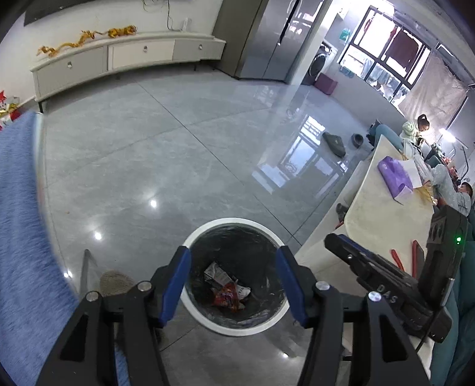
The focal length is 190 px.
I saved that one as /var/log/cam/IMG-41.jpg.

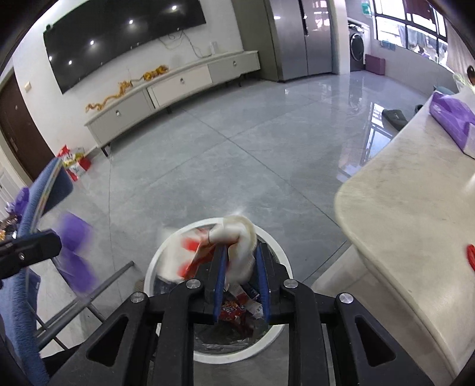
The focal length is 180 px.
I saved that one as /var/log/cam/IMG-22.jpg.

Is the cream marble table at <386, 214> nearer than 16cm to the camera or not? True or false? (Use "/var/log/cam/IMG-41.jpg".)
False

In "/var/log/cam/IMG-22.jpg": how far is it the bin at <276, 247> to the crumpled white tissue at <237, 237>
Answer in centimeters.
Approximately 17cm.

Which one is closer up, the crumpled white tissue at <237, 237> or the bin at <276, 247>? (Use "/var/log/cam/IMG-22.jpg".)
Pretty sure it's the crumpled white tissue.

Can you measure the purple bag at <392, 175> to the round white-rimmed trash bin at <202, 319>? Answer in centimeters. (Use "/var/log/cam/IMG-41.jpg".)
They're about 64cm apart.

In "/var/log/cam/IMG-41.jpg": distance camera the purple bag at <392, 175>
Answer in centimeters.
That's 45cm.

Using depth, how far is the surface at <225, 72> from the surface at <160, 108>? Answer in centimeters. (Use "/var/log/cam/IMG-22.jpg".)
It comes to 72cm.

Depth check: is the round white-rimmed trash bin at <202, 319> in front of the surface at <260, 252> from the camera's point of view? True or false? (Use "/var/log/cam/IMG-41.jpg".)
True

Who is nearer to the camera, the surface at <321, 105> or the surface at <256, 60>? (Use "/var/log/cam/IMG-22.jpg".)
Should be the surface at <321, 105>.

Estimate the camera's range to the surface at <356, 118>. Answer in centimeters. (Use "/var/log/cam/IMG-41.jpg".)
Looks like 280cm.

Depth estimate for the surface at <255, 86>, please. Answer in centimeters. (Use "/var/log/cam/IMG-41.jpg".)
I'd say 174cm.

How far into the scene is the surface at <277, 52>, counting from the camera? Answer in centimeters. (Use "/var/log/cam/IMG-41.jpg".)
Around 164cm.

